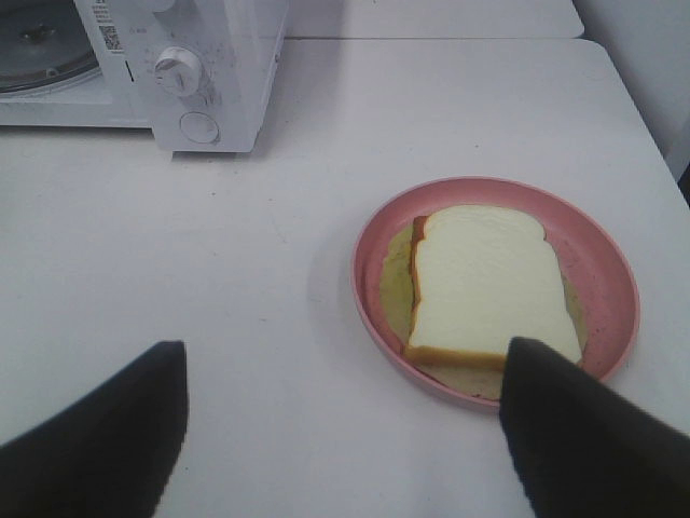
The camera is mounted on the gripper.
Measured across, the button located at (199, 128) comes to 4 cm.
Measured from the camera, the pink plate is 42 cm away.
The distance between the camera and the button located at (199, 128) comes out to 51 cm.
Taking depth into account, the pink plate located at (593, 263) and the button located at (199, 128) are 36 cm apart.
